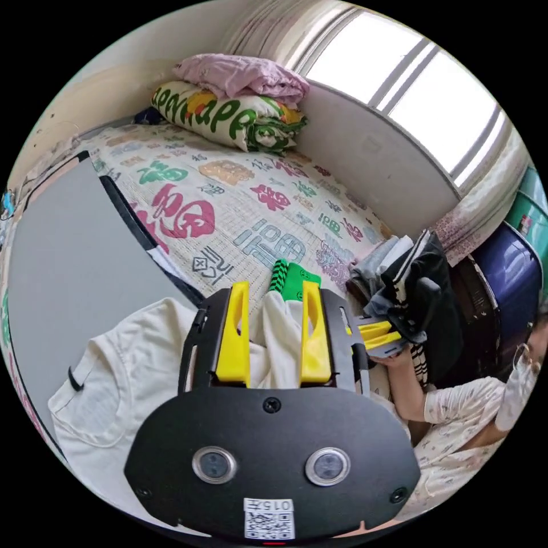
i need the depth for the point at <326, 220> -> Around 0.824 meters.
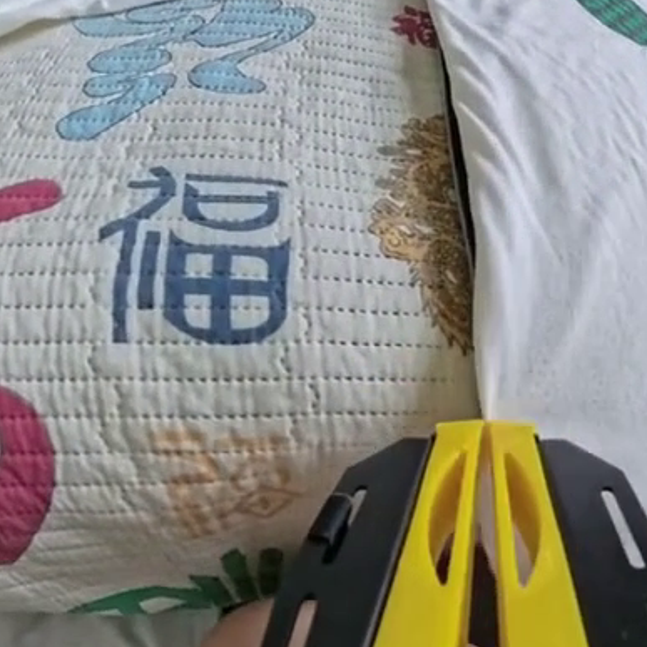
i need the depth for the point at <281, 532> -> Around 0.338 meters.
